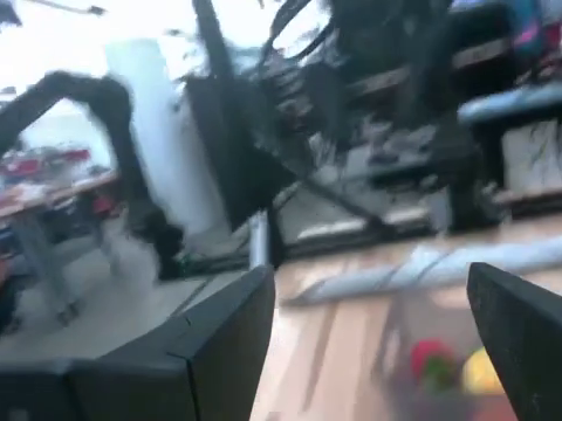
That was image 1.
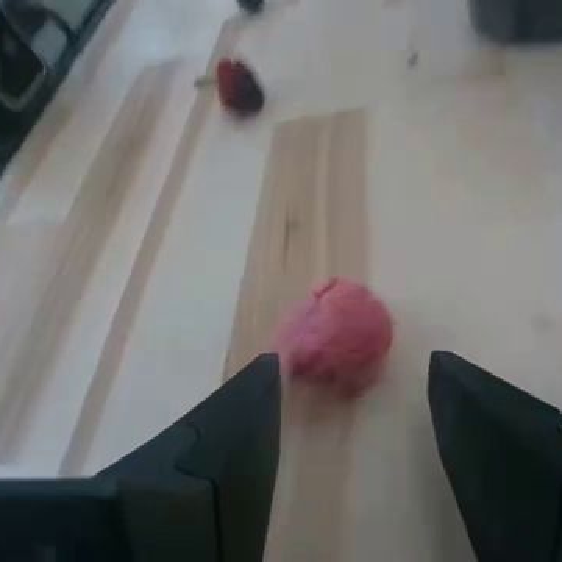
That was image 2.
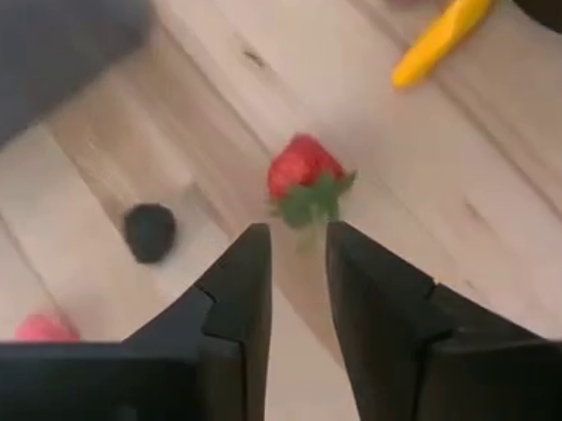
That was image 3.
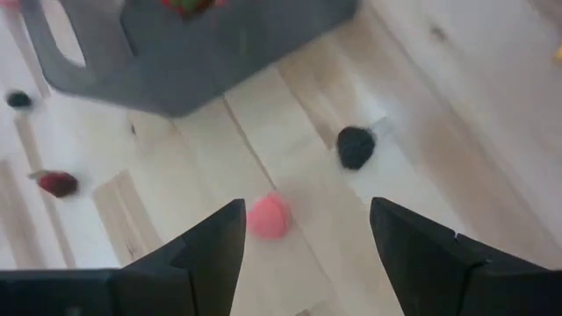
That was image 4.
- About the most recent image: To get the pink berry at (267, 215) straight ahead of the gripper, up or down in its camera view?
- down
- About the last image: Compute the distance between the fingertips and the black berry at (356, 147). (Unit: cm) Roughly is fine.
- 7 cm
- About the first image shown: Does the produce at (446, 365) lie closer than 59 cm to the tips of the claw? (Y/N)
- Y
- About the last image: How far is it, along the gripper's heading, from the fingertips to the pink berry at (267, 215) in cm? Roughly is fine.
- 5 cm
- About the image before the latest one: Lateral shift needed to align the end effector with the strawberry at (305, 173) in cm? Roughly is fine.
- 1 cm right
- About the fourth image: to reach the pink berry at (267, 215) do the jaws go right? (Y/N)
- N
